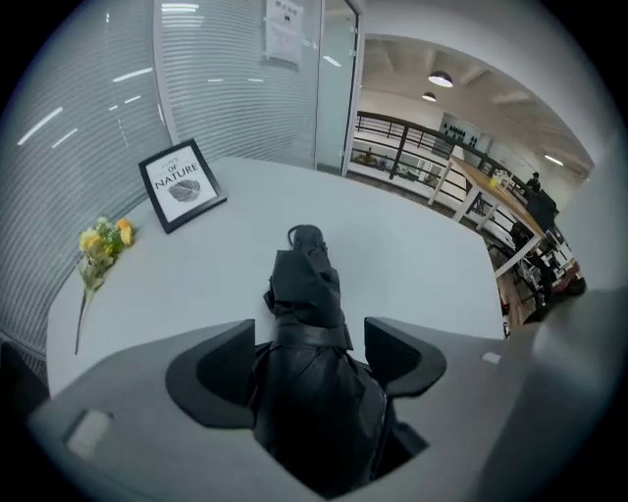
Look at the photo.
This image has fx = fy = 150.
Q: Point to the umbrella, then give the depth in millimeters.
A: 305,295, 109 millimetres
